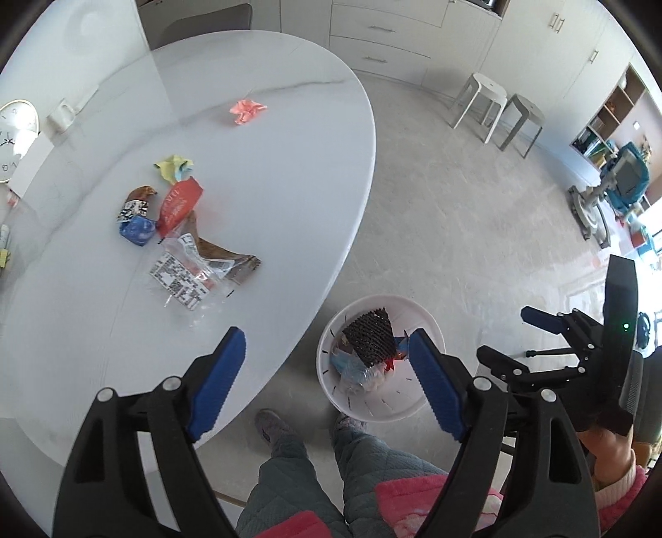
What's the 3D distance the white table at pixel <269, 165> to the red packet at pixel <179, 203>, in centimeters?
12.4 centimeters
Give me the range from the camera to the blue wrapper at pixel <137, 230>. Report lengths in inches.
9.3 inches
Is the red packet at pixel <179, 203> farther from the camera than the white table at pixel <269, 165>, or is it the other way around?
The white table
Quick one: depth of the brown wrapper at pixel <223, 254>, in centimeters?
25.1 centimeters
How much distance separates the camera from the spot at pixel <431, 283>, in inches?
41.4 inches
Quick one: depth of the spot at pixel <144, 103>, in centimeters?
36.9 centimeters
